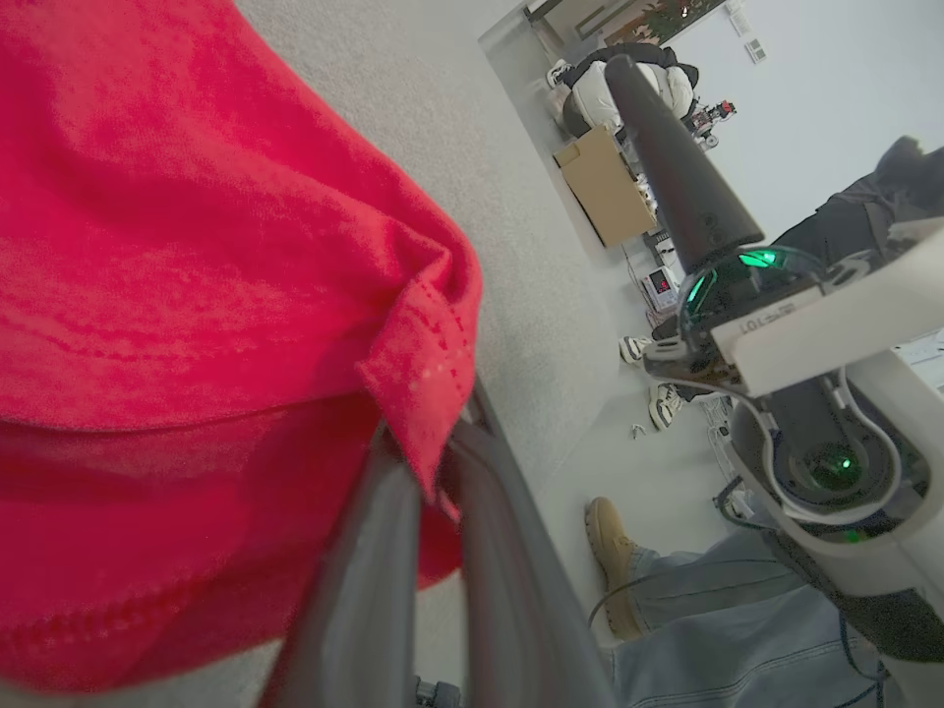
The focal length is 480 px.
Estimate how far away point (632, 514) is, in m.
1.388
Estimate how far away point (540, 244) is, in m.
0.369
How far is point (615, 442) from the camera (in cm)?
152.4
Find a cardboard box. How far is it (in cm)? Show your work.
Location: (605, 187)
Edges: (578, 139), (632, 238)
Apparent size = sqrt((632 - 578)^2 + (238 - 139)^2) = 113 px
Physical size: about 61.3 cm
Depth = focal length * physical size / apparent size = 480 * 61.3 / 113 = 260.4 cm
